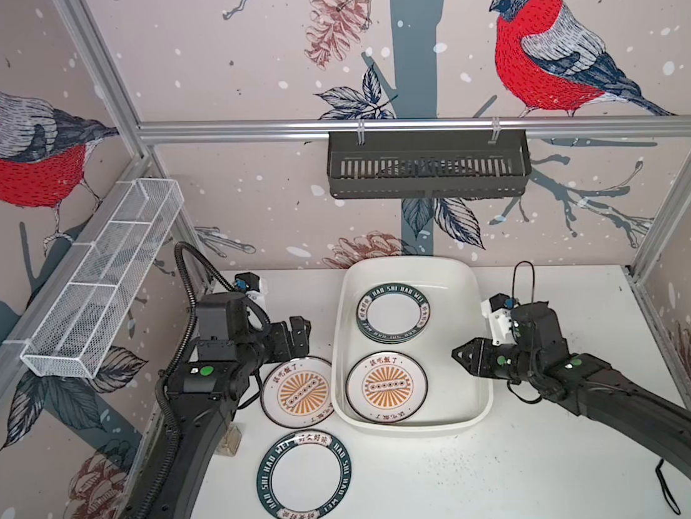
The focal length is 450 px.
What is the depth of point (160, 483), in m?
0.447
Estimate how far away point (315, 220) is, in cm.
115.0
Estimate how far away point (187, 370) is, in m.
0.563
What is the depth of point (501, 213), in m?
1.148
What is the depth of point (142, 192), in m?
0.935
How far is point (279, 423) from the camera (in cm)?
94.4
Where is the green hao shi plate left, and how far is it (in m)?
(304, 476), 0.876 m
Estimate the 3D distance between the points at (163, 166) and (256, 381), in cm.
61.5
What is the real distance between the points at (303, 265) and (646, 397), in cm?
93.5
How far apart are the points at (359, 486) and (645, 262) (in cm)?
94.3
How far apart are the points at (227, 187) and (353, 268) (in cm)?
35.0
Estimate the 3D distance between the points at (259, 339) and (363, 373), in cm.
36.4
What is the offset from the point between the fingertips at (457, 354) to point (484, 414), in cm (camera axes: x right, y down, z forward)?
5.4, 11.5, 1.0
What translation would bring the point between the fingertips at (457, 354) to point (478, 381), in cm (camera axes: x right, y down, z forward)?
6.2, 7.0, 12.2
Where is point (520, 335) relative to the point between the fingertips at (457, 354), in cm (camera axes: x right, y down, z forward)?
7.5, -4.6, -16.9
